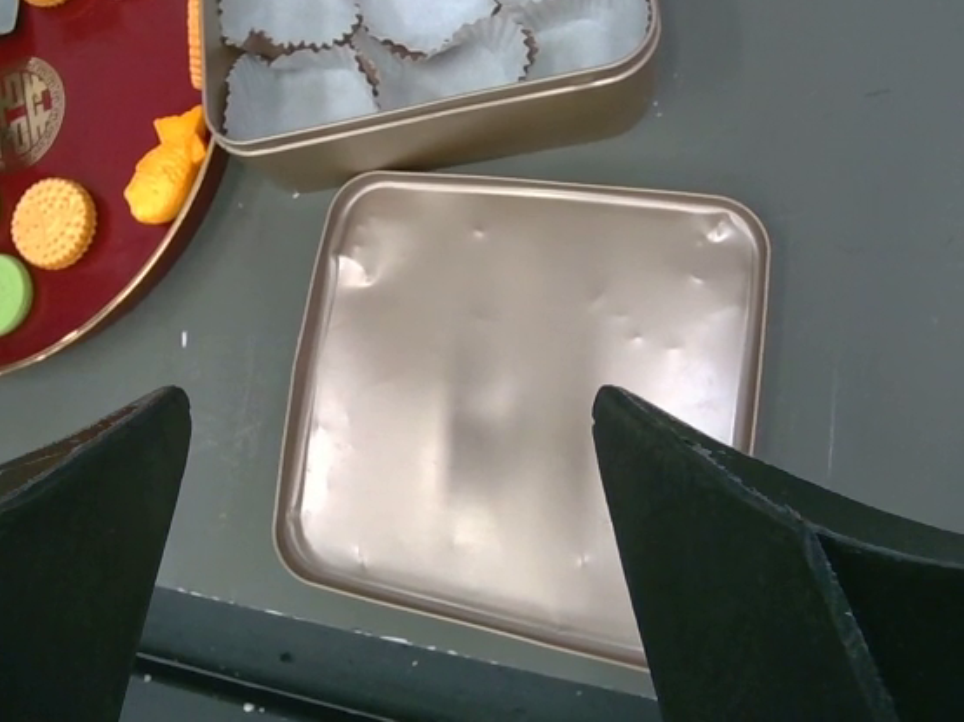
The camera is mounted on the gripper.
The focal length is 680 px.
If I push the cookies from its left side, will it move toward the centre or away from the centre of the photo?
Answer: Toward the centre
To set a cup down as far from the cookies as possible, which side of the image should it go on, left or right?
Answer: Right
